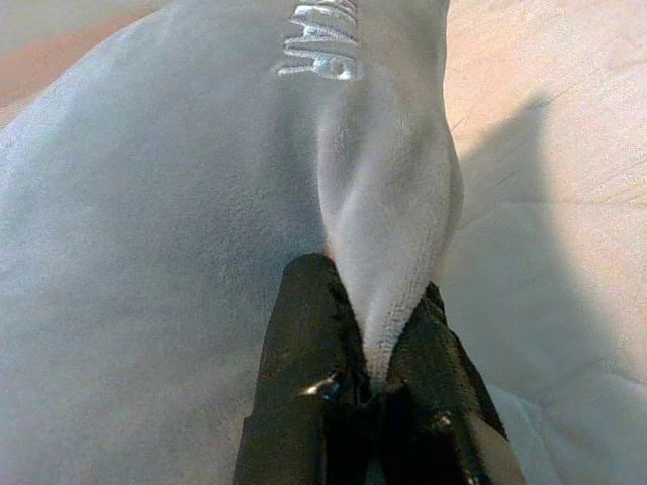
How far is the grey pillow located at (x=203, y=203) from where the picture was taken? Round it. Write numbers in words. four inches
How far is the surface at (x=169, y=363) from where the picture was taken? Round it. Write numbers in words. three inches
How far is the surface at (x=244, y=217) from where the picture was taken? Round it. Write numbers in words. four inches
How far is the surface at (x=229, y=99) from where the picture was taken? Round it. Write numbers in words. five inches
How far is the surface at (x=490, y=232) from where the picture was taken? Round it. Write numbers in words. twelve inches
How far is the surface at (x=160, y=409) from where the picture was taken? Round it. Write numbers in words. three inches
What depth would a depth sensor at the camera report for the surface at (x=531, y=87)? Round it. Write numbers in words. fourteen inches
